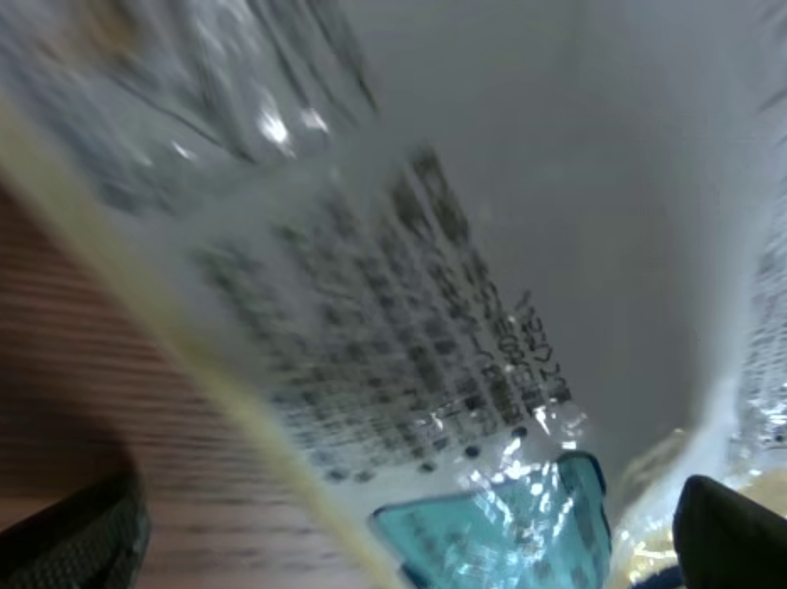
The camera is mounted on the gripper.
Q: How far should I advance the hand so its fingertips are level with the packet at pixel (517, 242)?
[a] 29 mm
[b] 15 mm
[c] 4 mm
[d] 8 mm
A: [a] 29 mm
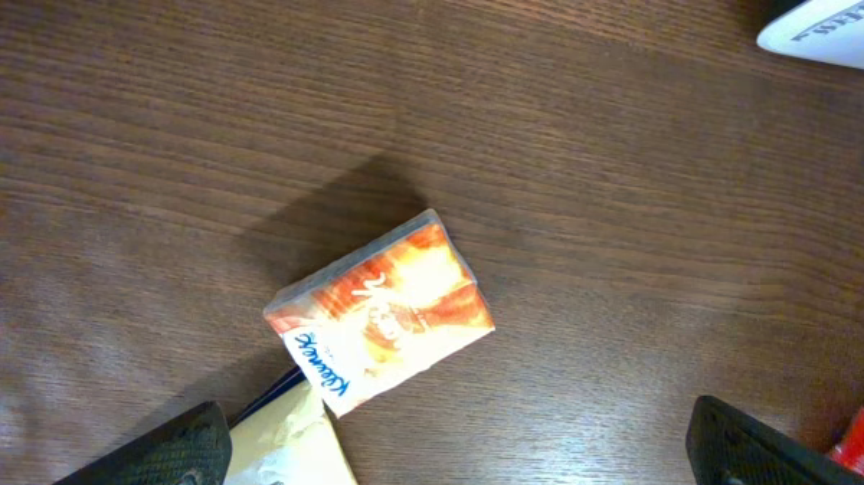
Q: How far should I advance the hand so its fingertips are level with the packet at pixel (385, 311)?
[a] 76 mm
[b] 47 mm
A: [a] 76 mm
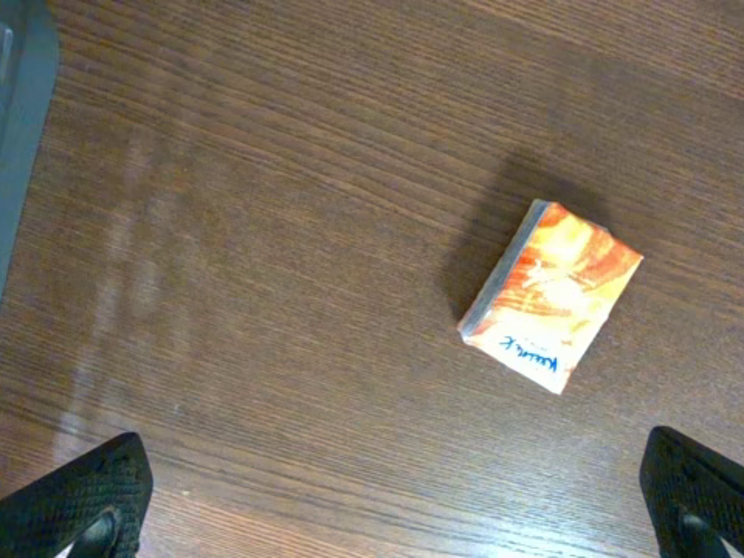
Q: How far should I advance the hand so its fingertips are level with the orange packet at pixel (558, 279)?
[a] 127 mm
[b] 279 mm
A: [a] 127 mm
